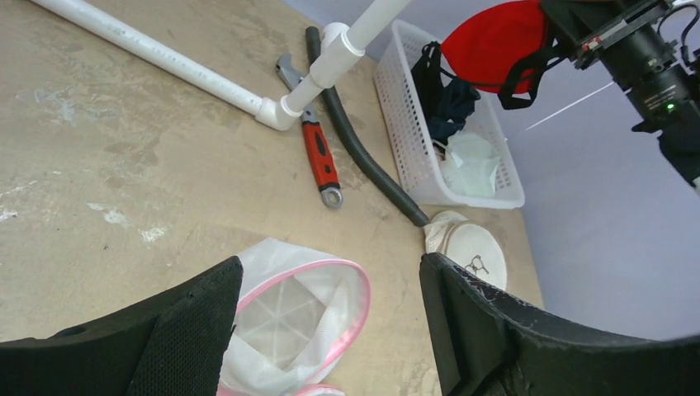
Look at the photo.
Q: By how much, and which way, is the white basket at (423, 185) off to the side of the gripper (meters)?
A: Roughly 0.115m to the right for the white basket.
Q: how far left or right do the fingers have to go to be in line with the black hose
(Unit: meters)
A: 0.051m to the right or so.
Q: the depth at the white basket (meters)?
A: Depth: 0.553m.
